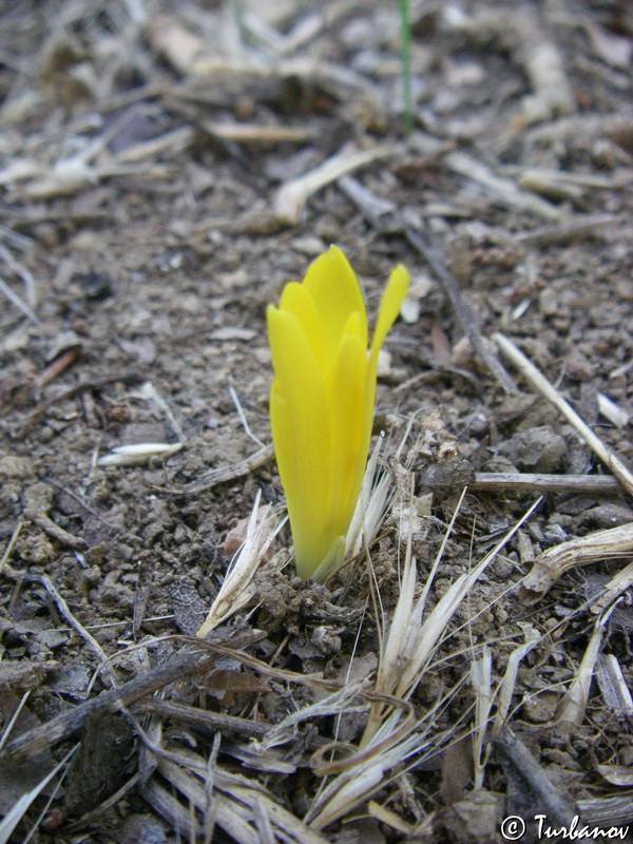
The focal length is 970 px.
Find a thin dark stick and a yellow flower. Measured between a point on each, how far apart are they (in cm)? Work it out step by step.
Thin dark stick: pixel (544, 482), depth ≈ 17.1 cm
Yellow flower: pixel (326, 401), depth ≈ 13.5 cm
Offset in the image plane ≈ 4.1 cm
Depth offset = 17.1 - 13.5 = 3.6 cm
Straight-line distance = √(offset in the image plane² + depth offset²) = √(4.1² + 3.6²) = 5.5 cm
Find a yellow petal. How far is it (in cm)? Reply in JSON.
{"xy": [299, 429], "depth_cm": 13.7}
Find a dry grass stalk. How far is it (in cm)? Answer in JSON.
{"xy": [395, 693], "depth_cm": 14.2}
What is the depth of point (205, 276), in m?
0.231
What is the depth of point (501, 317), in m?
0.211
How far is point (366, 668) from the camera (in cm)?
14.7
